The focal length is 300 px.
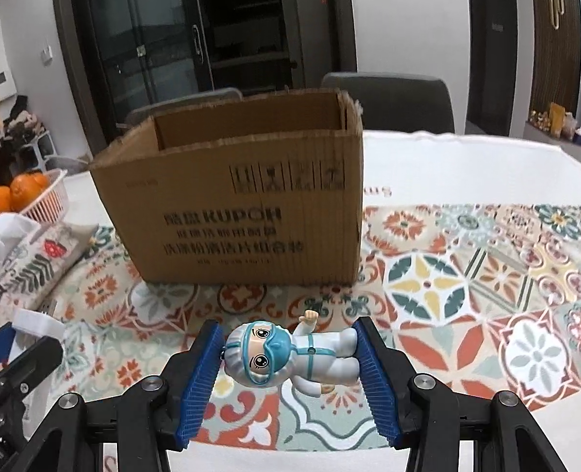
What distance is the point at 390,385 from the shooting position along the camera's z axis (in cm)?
7.1

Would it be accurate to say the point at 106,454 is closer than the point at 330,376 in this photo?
No

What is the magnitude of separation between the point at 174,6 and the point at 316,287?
158.6 centimetres

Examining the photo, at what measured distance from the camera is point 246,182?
0.699 feet

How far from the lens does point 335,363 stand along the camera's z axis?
10.1 centimetres

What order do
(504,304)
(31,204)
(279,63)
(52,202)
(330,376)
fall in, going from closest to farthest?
(330,376) < (504,304) < (31,204) < (52,202) < (279,63)

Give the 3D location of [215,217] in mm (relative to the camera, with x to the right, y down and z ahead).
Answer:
(-61, -15, 236)

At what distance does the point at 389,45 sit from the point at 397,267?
128.2 centimetres

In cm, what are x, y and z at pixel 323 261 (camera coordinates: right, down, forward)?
(2.8, 2.3, 25.9)

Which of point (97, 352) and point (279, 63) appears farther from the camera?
point (279, 63)

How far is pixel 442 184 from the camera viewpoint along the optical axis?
16.19 inches

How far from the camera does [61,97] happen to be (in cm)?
125.7

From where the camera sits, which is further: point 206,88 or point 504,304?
point 206,88

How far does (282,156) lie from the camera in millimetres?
197

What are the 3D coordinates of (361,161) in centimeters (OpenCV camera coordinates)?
(5.0, -5.2, 20.2)

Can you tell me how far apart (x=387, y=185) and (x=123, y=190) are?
349 mm

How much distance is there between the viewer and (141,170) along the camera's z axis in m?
0.211

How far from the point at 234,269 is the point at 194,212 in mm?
69

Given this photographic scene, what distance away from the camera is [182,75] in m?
1.345

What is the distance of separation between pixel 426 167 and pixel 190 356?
48.3cm

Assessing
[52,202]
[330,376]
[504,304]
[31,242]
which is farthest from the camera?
[52,202]

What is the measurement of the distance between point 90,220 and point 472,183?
656 mm

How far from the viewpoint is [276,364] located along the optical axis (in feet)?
0.314
